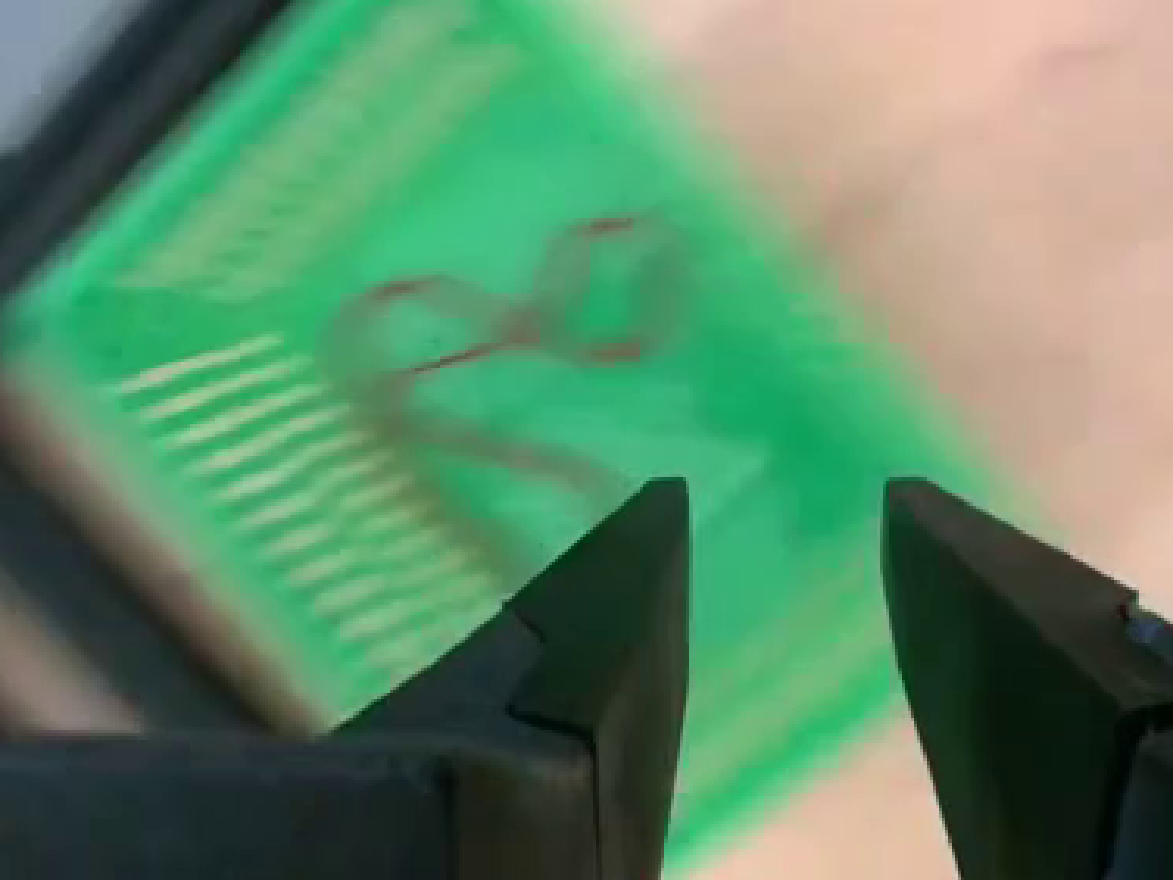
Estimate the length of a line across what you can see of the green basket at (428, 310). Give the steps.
True size: about 16.0 cm
Edge pixels: (240, 668), (748, 210)
Apparent size = sqrt((748 - 240)^2 + (668 - 210)^2) = 684 px
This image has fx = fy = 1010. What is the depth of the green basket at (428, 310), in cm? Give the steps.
Distance from the camera = focal length * true size / apparent size = 1010 * 16.0 / 684 = 23.6 cm
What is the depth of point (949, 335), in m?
0.216
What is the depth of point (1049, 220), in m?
0.211
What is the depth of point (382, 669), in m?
0.192
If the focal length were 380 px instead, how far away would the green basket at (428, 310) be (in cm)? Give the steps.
Distance from the camera = focal length * true size / apparent size = 380 * 16.0 / 684 = 8.9 cm
